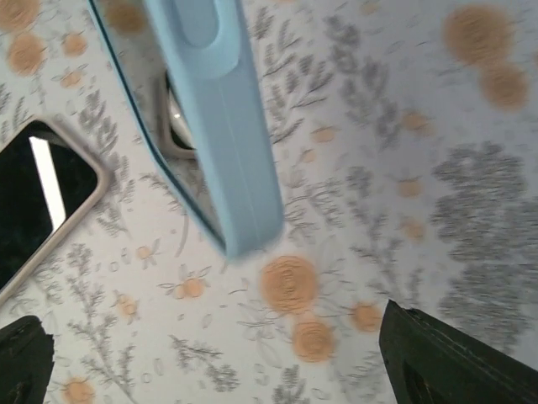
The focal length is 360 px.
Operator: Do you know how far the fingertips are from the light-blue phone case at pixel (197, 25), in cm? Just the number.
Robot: 7.6
